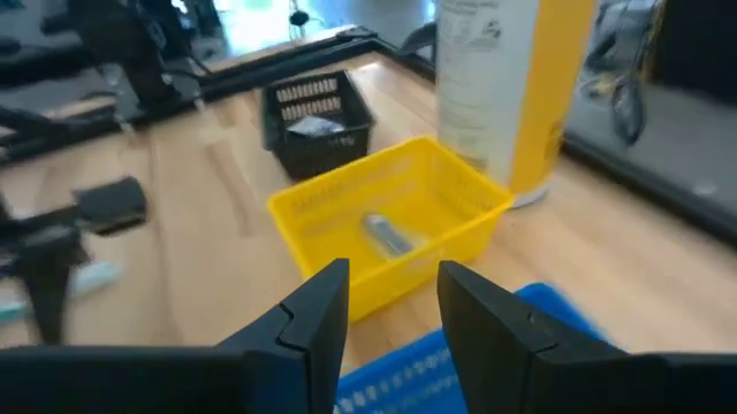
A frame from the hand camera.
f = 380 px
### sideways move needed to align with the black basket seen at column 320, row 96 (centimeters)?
7.0 centimetres to the left

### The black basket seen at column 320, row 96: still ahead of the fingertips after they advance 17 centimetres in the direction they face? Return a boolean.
True

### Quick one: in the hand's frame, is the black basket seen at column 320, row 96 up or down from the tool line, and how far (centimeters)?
2.3 centimetres up

